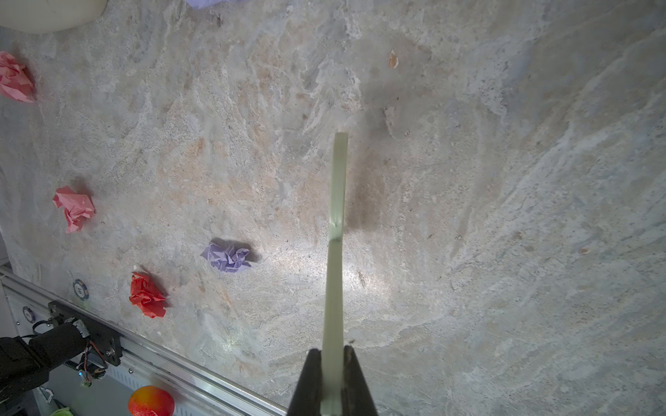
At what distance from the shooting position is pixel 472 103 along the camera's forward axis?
0.20m

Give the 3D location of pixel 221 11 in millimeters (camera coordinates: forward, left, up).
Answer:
(245, 109, 178)

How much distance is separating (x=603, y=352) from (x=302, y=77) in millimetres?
334

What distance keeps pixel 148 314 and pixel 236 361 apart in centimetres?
15.1

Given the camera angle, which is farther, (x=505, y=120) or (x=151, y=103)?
(x=151, y=103)

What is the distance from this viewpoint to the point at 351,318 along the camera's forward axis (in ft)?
0.86

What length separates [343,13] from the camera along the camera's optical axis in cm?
21.2

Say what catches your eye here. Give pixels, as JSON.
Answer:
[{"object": "pale green brush", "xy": [337, 201]}]

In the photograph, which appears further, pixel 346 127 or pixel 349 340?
pixel 349 340

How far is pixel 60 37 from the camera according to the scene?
1.053ft

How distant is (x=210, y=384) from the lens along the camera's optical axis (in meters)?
0.36

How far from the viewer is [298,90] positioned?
0.23 metres

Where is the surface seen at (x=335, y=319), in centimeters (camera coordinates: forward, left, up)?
(8.8, -0.1, -3.9)

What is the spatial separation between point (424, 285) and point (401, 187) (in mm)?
91

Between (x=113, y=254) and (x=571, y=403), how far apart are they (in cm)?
60.2

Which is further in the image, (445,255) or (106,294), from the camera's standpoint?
(106,294)

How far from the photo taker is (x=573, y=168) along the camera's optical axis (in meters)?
0.18

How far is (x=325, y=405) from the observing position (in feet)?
0.22
